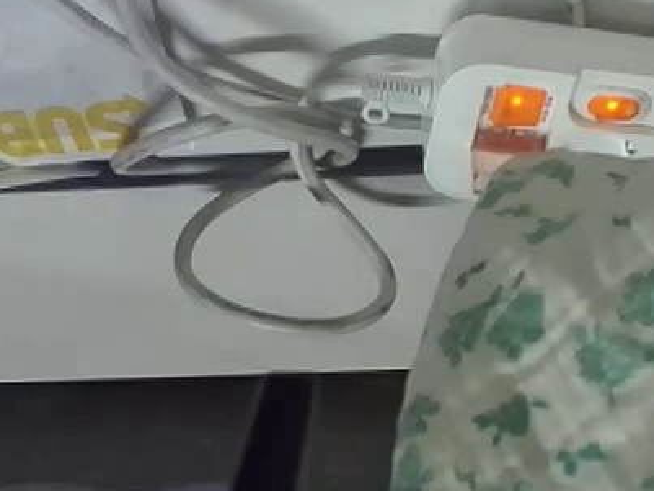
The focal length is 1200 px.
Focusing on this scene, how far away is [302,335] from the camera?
69.3 centimetres

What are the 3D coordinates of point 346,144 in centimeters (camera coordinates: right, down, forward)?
(1.0, -4.6, 55.4)

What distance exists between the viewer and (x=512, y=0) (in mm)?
518

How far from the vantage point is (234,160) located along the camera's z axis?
0.596m

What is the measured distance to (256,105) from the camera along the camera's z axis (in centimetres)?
54.8

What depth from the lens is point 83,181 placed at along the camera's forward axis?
618 millimetres

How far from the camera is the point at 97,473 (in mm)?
768

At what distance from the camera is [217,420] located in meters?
0.755

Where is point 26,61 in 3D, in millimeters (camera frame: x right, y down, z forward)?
(-132, -81, 547)

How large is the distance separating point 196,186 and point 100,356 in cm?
16.6

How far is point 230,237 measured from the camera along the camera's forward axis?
63.5cm

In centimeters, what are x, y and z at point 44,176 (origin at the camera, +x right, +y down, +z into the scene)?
(-13.8, -3.3, 60.5)

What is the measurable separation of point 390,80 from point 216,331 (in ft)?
0.767

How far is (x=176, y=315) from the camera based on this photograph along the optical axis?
27.35 inches

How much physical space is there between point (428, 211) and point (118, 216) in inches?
6.39
